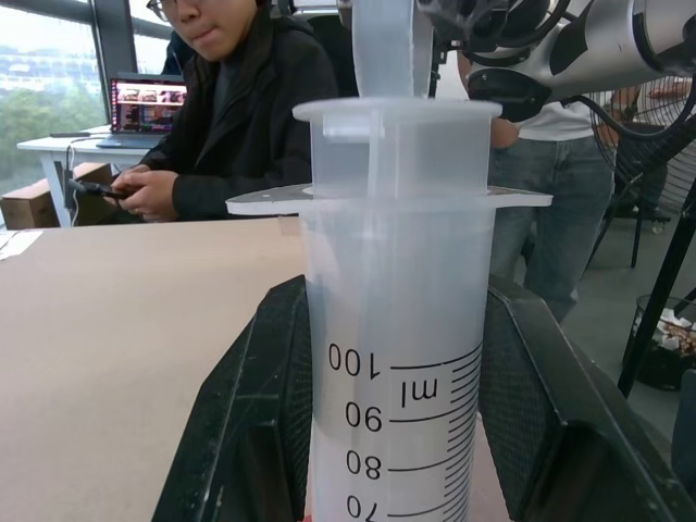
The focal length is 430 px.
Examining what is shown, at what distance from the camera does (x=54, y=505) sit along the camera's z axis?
0.192 m

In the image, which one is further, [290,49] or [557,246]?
[557,246]

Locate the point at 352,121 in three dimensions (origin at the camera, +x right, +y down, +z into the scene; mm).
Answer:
(0, -24, 73)

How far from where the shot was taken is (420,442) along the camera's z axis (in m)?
0.081

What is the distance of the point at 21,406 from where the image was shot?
0.244 m

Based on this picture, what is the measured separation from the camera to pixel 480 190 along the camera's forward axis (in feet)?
0.259

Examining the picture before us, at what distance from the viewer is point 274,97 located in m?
0.793

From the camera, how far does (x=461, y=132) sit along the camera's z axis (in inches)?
2.94

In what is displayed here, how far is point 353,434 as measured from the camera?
8.3 centimetres

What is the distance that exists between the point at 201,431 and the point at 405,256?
4.1 cm

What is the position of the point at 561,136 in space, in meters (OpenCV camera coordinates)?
(0.460, -0.276, 0.926)

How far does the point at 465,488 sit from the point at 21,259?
1.570 ft

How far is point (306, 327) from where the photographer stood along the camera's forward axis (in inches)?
3.35

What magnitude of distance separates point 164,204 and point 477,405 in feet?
2.527

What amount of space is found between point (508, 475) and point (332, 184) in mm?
59

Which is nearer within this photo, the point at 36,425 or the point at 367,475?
the point at 367,475

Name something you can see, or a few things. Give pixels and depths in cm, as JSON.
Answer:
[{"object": "syringe", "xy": [397, 327], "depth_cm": 7.6}]

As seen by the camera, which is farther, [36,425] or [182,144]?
[182,144]
